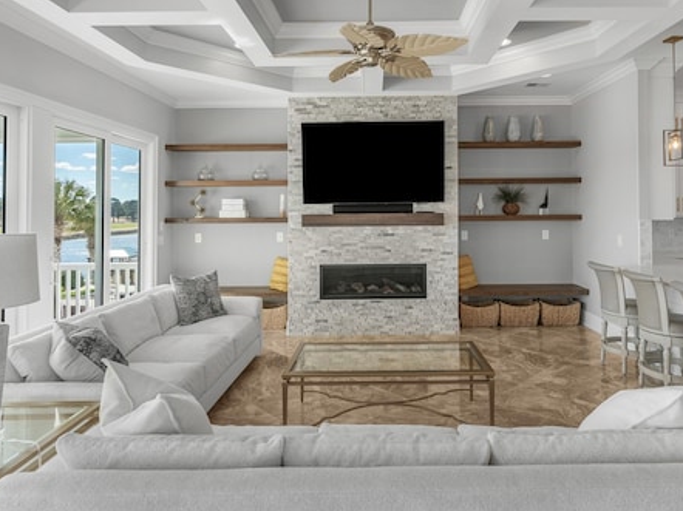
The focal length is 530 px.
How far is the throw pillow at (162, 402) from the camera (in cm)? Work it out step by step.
Edges: (99, 420), (209, 420)
Physical size ≈ 38.2 cm
Apparent size = 209 − 99 = 110 px
Distance = focal length × physical size ÷ apparent size = 530 × 38.2 ÷ 110 = 184.1 cm
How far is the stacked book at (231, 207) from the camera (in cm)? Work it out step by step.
Edges: (218, 211), (248, 211)
Physical size ≈ 35.2 cm
Apparent size = 248 − 218 = 30 px
Distance = focal length × physical size ÷ apparent size = 530 × 35.2 ÷ 30 = 621.9 cm
